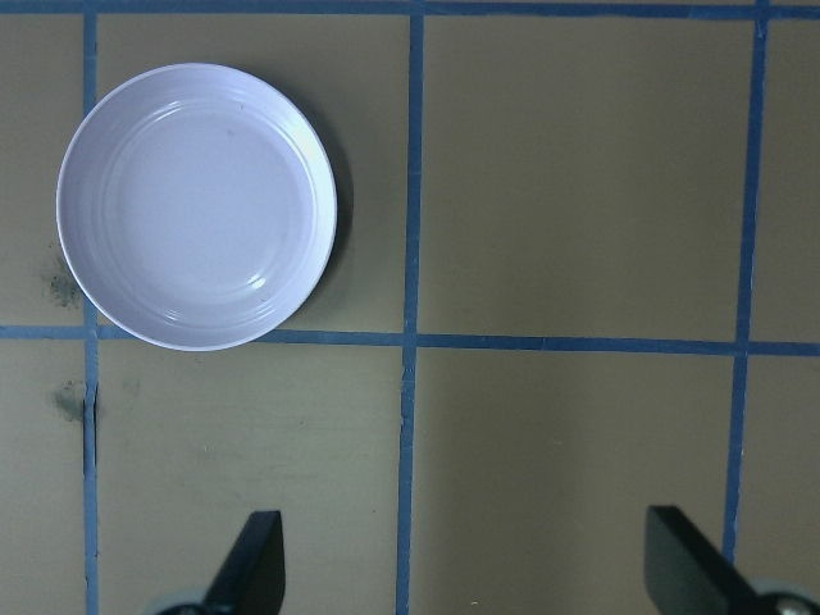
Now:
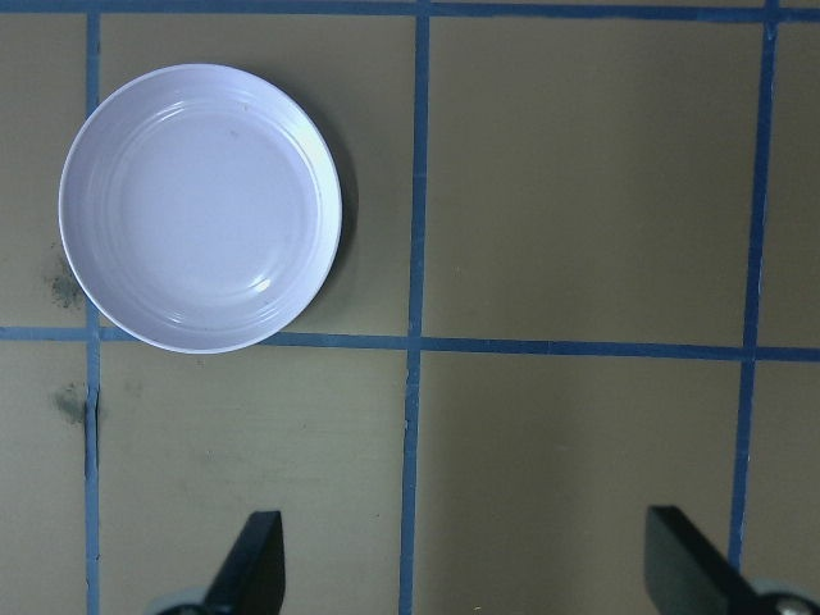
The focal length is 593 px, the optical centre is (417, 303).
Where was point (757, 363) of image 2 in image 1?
[750, 357]
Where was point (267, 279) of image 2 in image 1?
[263, 277]
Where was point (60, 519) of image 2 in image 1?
[59, 517]
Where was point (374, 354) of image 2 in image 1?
[370, 350]
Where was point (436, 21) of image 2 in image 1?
[430, 19]
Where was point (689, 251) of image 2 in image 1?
[682, 247]
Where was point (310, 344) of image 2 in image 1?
[307, 341]
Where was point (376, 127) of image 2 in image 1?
[371, 126]
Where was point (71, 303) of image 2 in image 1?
[69, 301]
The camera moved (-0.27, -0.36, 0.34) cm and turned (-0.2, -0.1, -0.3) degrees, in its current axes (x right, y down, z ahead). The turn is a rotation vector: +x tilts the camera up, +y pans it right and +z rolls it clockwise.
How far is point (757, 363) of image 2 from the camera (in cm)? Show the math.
Match in image 1: (750, 357)
Lens distortion: small
With the camera's turn undone = (750, 357) rotated by (0.2, 0.1, 0.3) degrees = (751, 357)
Disparity in x = 751 - 757 = -6 px, too small to triangulate
Depth by eye ≈ 42.3 cm
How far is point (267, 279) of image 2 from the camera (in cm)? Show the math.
Match in image 1: (263, 277)
Lens distortion: small
With the camera's turn undone = (263, 277) rotated by (0.2, 0.1, 0.3) degrees = (264, 274)
Disparity in y = 274 - 279 = -5 px, too small to triangulate
Depth by eye ≈ 43.1 cm
